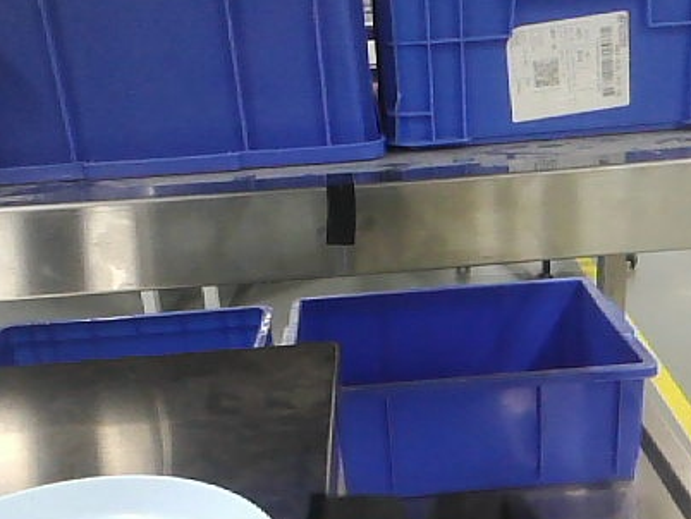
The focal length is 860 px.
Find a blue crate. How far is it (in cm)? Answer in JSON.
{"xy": [454, 0], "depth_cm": 66.8}
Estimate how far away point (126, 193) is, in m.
0.563
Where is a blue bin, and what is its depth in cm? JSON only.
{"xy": [160, 55], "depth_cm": 66.5}
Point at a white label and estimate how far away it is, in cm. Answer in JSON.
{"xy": [566, 64], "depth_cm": 69.7}
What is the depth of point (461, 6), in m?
0.670
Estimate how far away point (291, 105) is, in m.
0.687
